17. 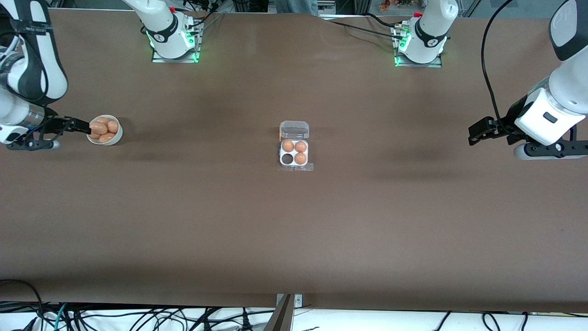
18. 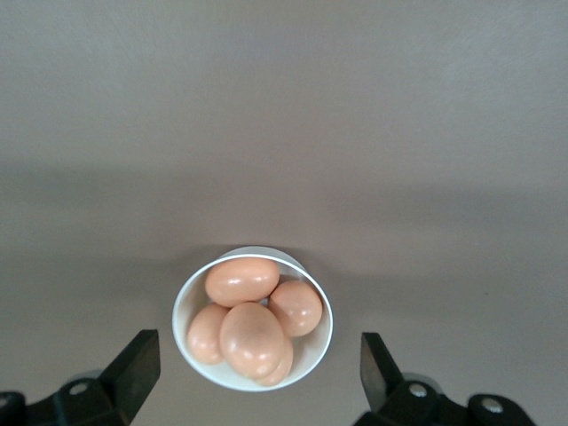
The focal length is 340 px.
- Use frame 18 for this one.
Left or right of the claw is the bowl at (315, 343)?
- Right
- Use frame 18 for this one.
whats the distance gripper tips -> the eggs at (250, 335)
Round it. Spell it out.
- Seven centimetres
